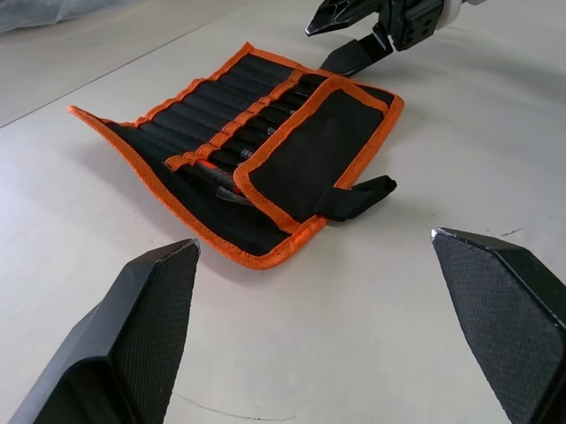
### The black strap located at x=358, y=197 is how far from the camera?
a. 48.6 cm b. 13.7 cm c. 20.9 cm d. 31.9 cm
c.

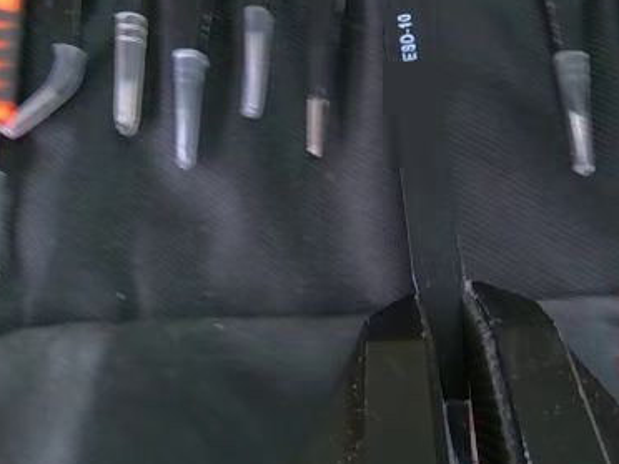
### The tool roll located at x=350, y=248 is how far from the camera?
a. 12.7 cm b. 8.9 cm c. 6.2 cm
a.

